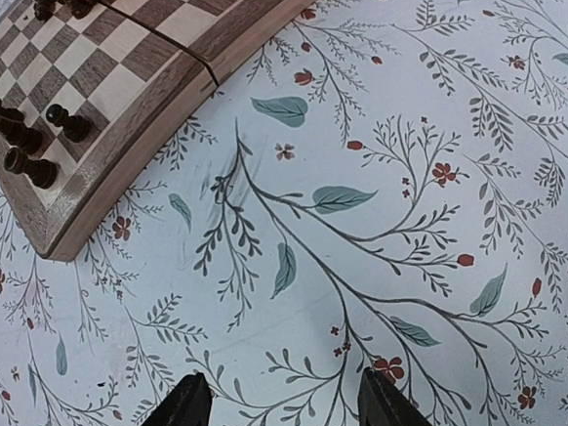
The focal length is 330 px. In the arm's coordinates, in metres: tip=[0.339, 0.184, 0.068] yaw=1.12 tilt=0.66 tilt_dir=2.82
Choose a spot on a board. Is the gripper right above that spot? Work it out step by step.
Board: at (123, 68)
Where the gripper would land: (294, 353)
Error right in the picture ~ -0.094 m
Error up in the picture ~ 0.158 m
Picture right, in the arm's axes = (cos(yaw), sin(yaw)) = (cos(1.12), sin(1.12)) = (0.436, 0.900)
Picture up, in the arm's axes = (-sin(yaw), cos(yaw)) = (-0.900, 0.436)
Move = error right * picture right + error up * picture up = -0.094 * (0.436, 0.900) + 0.158 * (-0.900, 0.436) = (-0.183, -0.016) m
Goal = tip + move = (0.339, 0.184) + (-0.183, -0.016) = (0.156, 0.168) m
Distance to move = sqrt((-0.183)**2 + (-0.016)**2) = 0.184 m
Lined up (within 0.02 m)? 0.184 >= 0.02, so no
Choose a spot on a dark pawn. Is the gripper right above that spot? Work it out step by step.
Dark pawn: at (75, 125)
Where the gripper would land: (294, 353)
Error right in the picture ~ -0.115 m
Error up in the picture ~ 0.118 m
Picture right, in the arm's axes = (cos(yaw), sin(yaw)) = (cos(1.12), sin(1.12)) = (0.436, 0.900)
Picture up, in the arm's axes = (-sin(yaw), cos(yaw)) = (-0.900, 0.436)
Move = error right * picture right + error up * picture up = -0.115 * (0.436, 0.900) + 0.118 * (-0.900, 0.436) = (-0.156, -0.052) m
Goal = tip + move = (0.339, 0.184) + (-0.156, -0.052) = (0.183, 0.132) m
Distance to move = sqrt((-0.156)**2 + (-0.052)**2) = 0.164 m
Lined up (within 0.02 m)? 0.164 >= 0.02, so no
